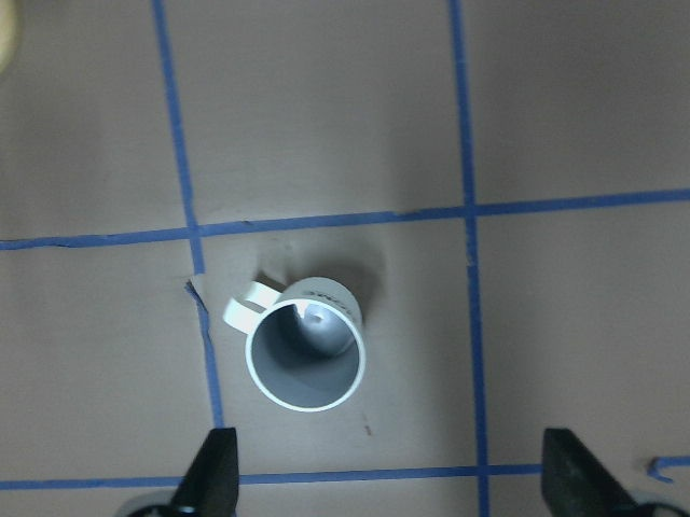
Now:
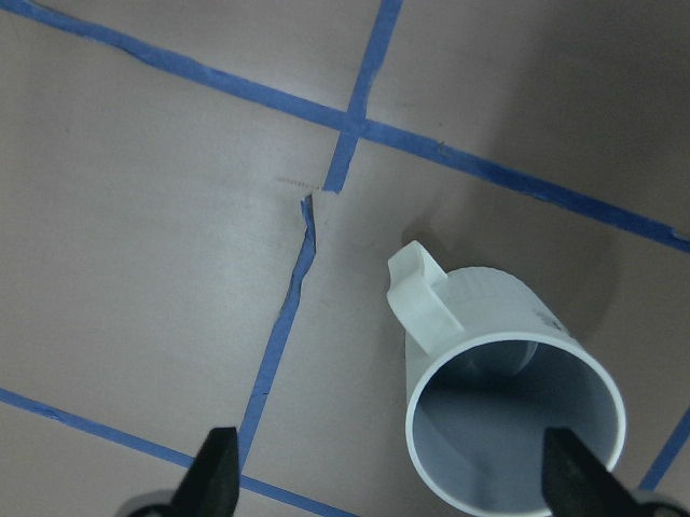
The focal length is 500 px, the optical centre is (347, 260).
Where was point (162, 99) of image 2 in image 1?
[87, 263]
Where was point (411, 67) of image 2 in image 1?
[209, 189]
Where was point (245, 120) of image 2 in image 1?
[135, 255]
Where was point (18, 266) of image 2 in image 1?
[45, 394]
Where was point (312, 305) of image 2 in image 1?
[220, 344]
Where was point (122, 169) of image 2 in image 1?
[81, 311]
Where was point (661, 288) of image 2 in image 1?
[409, 246]
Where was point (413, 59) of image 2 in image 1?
[208, 185]
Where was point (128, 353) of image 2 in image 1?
[128, 422]
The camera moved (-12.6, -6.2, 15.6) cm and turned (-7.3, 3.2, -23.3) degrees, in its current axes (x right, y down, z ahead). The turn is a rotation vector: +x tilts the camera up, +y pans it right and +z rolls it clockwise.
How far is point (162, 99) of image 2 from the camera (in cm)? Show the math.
Same point in image 1: (87, 263)
Lens distortion: small
Without the rotation = (87, 263) rotated by (7.3, -3.2, 23.3) degrees = (80, 85)
Parallax in x = 80 − 162 = -82 px
Pixels from centre = 80 − 347 = -267 px
Depth = (focal length × move right − pixels from centre × move ahead) ÷ parallax = (500 × (-12.6) − (-267) × 15.6) ÷ (-82) = (-6300 − (-4165.2)) ÷ (-82) = -2134.8 ÷ (-82) = 26.0 cm
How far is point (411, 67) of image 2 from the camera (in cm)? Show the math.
Same point in image 1: (209, 189)
Lens distortion: small
Without the rotation = (209, 189) rotated by (7.3, -3.2, 23.3) degrees = (229, 65)
Parallax in x = 229 − 411 = -182 px
Pixels from centre = 229 − 347 = -118 px
Depth = (focal length × move right − pixels from centre × move ahead) ÷ parallax = (500 × (-12.6) − (-118) × 15.6) ÷ (-182) = (-6300 − (-1840.8)) ÷ (-182) = -4459.2 ÷ (-182) = 24.5 cm
